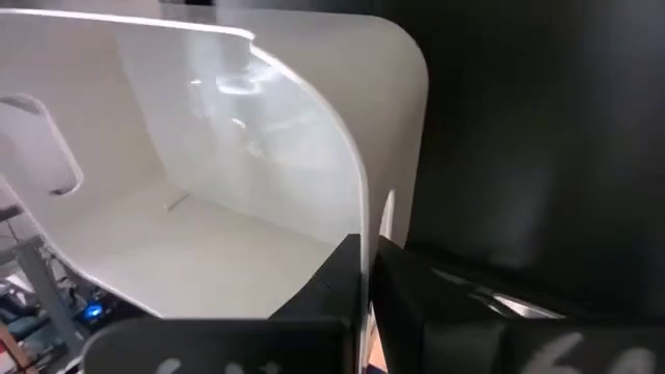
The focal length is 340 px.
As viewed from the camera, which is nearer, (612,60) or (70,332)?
(612,60)

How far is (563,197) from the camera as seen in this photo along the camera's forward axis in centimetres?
20.6

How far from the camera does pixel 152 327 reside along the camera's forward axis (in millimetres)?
35

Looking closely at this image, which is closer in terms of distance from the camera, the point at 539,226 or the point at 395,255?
the point at 395,255

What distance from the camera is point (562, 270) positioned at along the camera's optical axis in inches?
8.86

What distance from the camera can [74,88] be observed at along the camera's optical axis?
0.19 m

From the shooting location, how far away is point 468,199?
23.6cm

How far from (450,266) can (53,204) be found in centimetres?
27.0

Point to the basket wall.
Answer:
(366, 208)

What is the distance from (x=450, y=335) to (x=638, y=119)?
0.642 feet

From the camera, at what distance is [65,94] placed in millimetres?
189

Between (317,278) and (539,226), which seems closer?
(317,278)

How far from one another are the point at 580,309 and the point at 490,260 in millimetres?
65

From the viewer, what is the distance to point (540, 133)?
0.20 metres

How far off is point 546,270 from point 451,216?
0.07 metres

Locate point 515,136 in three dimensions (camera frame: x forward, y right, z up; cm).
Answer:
(20.3, 10.9, 3.2)

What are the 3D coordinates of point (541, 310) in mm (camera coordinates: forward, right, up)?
(233, 144, -84)

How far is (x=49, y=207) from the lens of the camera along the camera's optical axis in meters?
0.19
